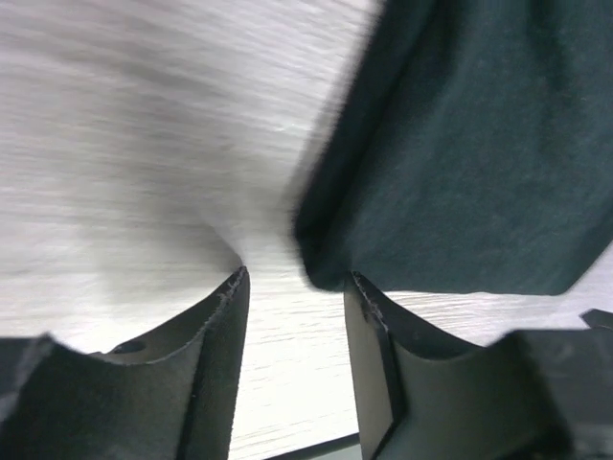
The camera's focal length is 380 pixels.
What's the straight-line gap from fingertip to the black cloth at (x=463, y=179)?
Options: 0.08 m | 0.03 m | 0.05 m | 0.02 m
0.08 m
